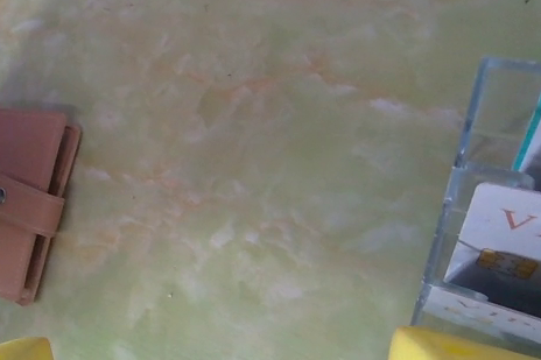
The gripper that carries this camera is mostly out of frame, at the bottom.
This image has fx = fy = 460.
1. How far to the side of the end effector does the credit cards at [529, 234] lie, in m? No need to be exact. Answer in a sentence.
Centering the tool tip on the credit cards at [529, 234] calls for a sideways translation of 0.07 metres to the right.
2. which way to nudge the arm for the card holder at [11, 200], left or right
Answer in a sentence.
The card holder at [11, 200] is positioned to the gripper's left.
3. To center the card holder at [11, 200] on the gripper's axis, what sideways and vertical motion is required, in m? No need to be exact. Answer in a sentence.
The alignment correction needed for the card holder at [11, 200] in gripper coordinates is 0.11 metres to the left and 0.04 metres down.
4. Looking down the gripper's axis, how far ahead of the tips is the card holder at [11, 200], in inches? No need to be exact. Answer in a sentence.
In the pointing direction, the distance still to close between the jaws and the card holder at [11, 200] is 6 inches.
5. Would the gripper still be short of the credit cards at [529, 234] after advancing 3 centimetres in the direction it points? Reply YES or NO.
NO.
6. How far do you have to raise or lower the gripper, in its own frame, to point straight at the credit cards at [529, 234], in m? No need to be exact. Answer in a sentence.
The up/down offset of the credit cards at [529, 234] from the tool axis, in the tool frame, is 0.02 metres up.
